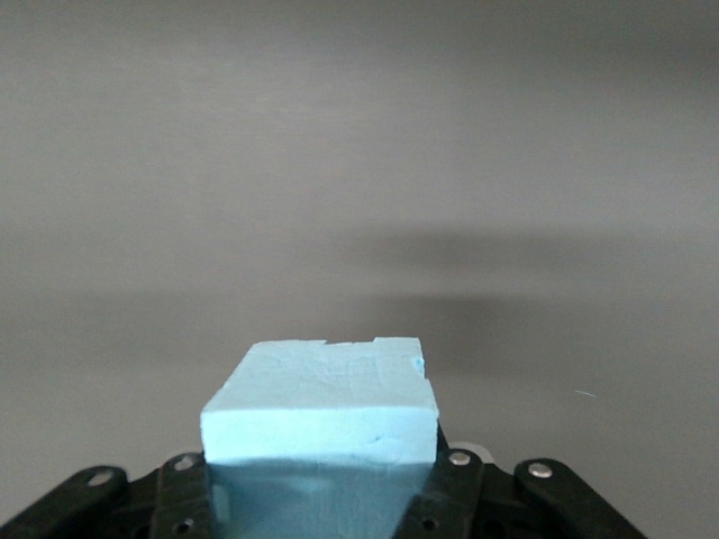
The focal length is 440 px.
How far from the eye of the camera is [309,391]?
0.385 ft

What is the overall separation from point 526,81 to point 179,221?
0.295m

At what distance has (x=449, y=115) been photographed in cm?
33.4

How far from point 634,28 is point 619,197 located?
0.401ft

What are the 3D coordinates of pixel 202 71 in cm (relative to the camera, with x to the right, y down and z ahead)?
(-12.2, -15.5, 33.0)

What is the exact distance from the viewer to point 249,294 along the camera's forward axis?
372 mm

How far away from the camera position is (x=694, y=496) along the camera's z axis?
0.411 m

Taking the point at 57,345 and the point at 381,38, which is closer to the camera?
the point at 381,38

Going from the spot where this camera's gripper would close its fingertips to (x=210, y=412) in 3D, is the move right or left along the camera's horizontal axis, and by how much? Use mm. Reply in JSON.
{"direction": "left", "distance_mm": 28}

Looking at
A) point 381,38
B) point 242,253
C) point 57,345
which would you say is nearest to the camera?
point 381,38

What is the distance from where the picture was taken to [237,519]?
0.113 meters

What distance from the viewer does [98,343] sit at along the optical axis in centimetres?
38.6

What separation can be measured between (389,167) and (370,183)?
19 mm

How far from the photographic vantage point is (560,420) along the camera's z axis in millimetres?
395

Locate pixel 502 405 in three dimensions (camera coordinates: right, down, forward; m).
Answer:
(0.126, 0.119, 0.392)

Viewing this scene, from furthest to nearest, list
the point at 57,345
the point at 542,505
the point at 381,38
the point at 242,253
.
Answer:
the point at 57,345 → the point at 242,253 → the point at 381,38 → the point at 542,505

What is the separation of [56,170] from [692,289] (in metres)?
0.535

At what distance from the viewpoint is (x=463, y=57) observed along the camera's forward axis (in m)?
0.324

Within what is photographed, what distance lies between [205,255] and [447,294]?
207 millimetres

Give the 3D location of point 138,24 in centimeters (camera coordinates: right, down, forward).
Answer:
(-16.8, -18.8, 32.3)

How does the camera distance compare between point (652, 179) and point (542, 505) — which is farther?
point (652, 179)

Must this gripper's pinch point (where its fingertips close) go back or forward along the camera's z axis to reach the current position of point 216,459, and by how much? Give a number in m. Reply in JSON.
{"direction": "back", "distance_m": 0.048}

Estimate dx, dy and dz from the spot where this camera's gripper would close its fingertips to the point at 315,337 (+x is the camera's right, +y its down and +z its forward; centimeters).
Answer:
(-3.1, -0.7, 21.6)

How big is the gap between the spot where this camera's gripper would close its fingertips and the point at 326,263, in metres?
0.213

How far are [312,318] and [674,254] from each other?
306mm

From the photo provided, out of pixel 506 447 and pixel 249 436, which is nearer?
pixel 249 436

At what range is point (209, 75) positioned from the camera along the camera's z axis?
1.085 feet
